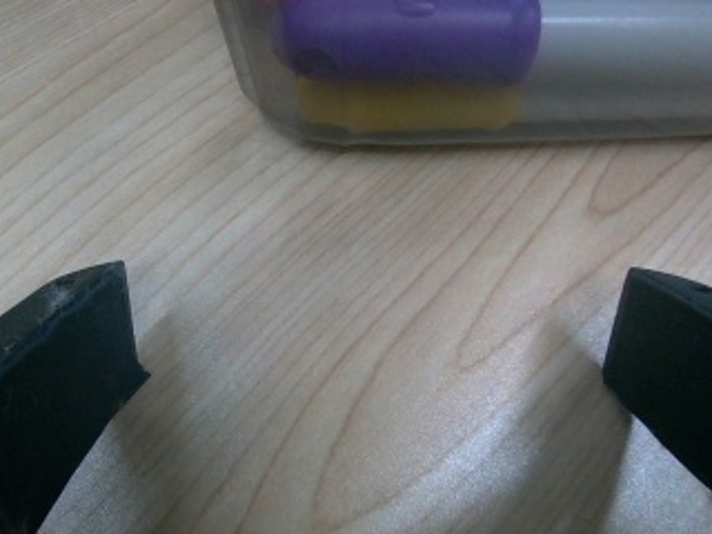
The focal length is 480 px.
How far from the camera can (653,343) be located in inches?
3.08

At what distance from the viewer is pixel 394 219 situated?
0.372 feet

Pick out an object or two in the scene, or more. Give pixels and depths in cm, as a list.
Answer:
- purple-capped marker (410, 34): 8.8 cm

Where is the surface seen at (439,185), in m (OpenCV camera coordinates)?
(0.020, -0.020, 0.118)

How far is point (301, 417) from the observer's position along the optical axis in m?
0.093

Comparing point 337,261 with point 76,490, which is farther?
point 337,261

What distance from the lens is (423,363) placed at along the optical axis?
100 mm

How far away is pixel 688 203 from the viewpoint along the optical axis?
0.397ft

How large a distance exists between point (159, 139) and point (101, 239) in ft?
0.097

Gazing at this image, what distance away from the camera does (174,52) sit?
0.130 meters

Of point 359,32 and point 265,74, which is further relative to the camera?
point 265,74

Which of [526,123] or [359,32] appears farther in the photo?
[526,123]

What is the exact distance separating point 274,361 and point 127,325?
0.030 meters

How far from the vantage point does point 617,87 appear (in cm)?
10.7

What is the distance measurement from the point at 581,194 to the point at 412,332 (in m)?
0.056

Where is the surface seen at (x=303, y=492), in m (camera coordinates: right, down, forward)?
(-0.010, 0.041, 0.088)

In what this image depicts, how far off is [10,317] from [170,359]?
0.036 metres

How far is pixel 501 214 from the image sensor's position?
11.6 centimetres
